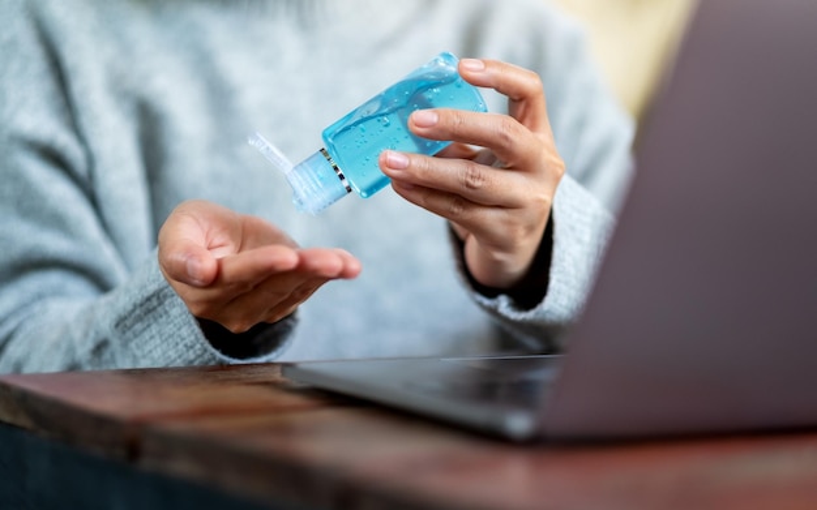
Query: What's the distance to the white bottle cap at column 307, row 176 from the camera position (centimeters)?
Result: 73.7 centimeters.
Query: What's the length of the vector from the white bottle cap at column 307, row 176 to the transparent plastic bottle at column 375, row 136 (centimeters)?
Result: 3.8 centimeters.
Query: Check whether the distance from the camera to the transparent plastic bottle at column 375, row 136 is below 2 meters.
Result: Yes.
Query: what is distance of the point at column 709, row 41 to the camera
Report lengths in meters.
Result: 0.488 meters.
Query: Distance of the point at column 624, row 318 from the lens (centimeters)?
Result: 49.2 centimeters.
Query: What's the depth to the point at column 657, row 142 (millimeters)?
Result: 485 millimeters.
